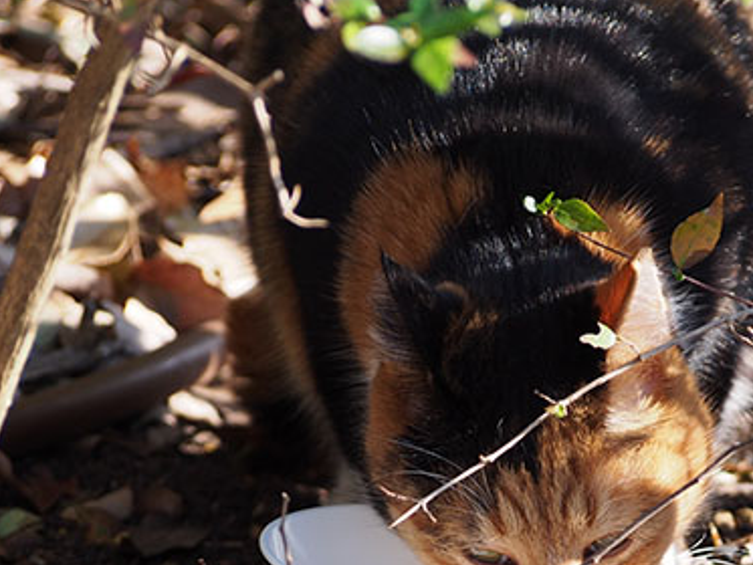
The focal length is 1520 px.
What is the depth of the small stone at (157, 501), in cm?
380.1
